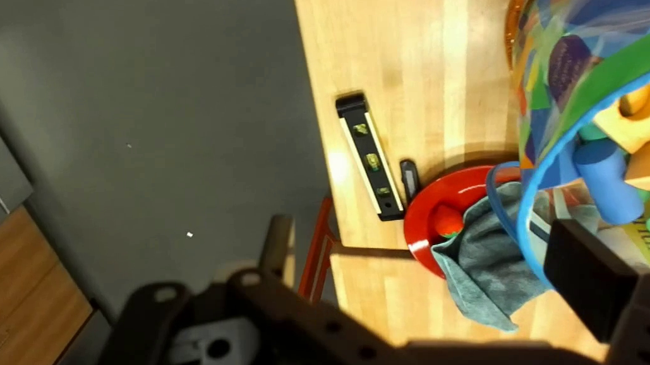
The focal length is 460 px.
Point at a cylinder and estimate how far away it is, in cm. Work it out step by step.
Pixel: (599, 158)
Edges: (590, 142), (630, 222)
Apparent size = √((630 - 590)² + (222 - 142)²) = 89 px
Real size ≈ 8.4 cm
Depth = focal length × real size / apparent size = 460 × 8.4 / 89 = 43.4 cm
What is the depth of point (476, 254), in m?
0.71
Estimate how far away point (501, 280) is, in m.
0.69
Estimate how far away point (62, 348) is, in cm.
274.8
